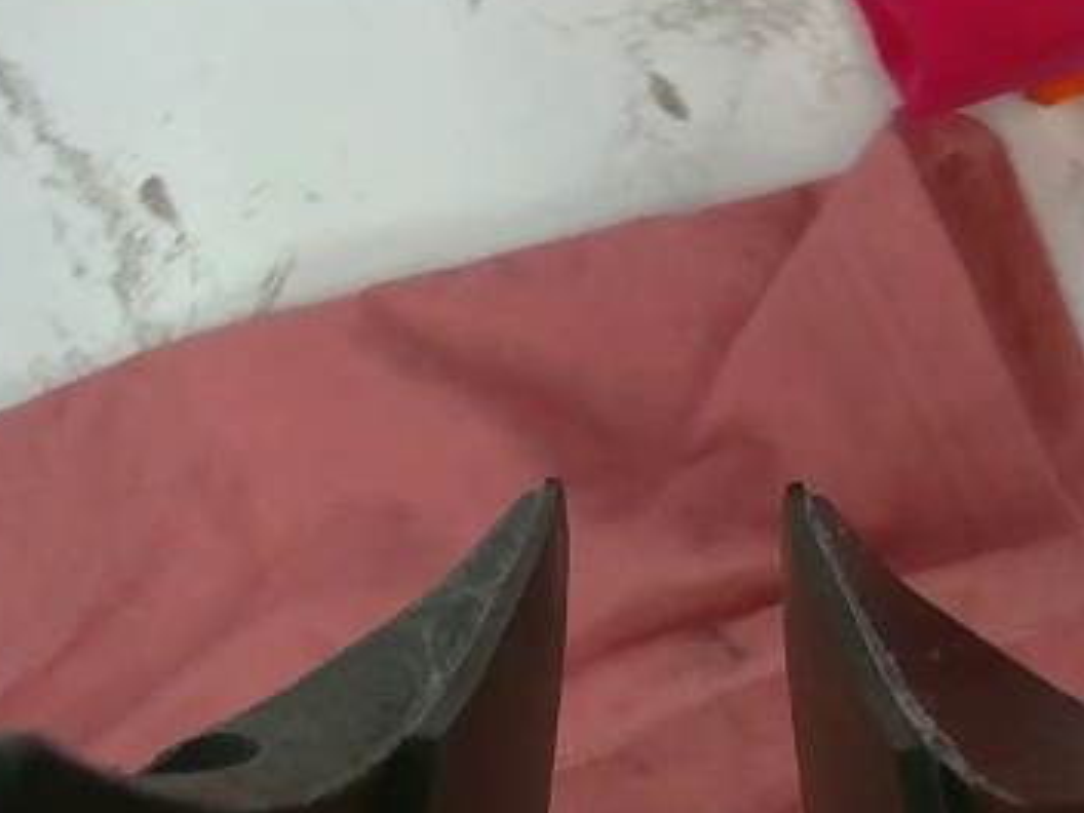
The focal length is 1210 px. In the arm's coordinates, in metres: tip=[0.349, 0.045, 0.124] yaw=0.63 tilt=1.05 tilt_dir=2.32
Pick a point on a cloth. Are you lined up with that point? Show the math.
Cloth: at (93, 568)
Going straight down, the gripper lands at: (765, 539)
Offset right in the picture ≈ -0.162 m
Offset up in the picture ≈ -0.005 m
Picture right, in the arm's axes = (cos(yaw), sin(yaw)) = (cos(0.63), sin(0.63)) = (0.808, 0.589)
Picture up, in the arm's axes = (-sin(yaw), cos(yaw)) = (-0.589, 0.808)
Move = offset right × picture right + offset up × picture up = -0.162 × (0.808, 0.589) + (-0.005) × (-0.589, 0.808) = (-0.128, -0.099) m
Target = tip + move = (0.349, 0.045) + (-0.128, -0.099) = (0.221, -0.054) m
Length of the move = √((-0.128)² + (-0.099)²) = 0.162 m
Lined up (within 0.02 m)? 0.162 ≥ 0.02, so no
